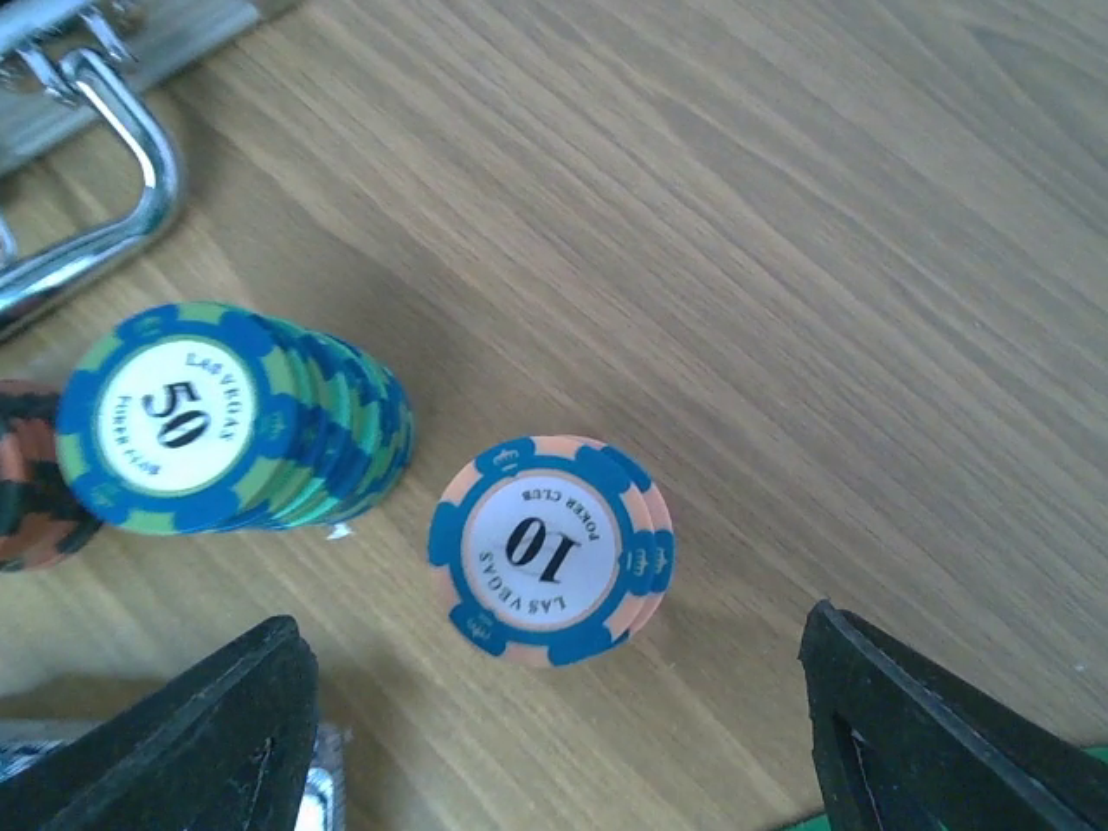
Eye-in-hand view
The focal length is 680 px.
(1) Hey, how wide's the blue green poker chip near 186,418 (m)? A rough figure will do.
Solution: 0.04 m
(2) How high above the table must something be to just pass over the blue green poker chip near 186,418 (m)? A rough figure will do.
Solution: 0.04 m
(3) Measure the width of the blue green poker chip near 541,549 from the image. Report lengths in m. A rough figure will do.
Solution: 0.04 m
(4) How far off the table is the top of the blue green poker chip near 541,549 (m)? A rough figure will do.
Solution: 0.03 m
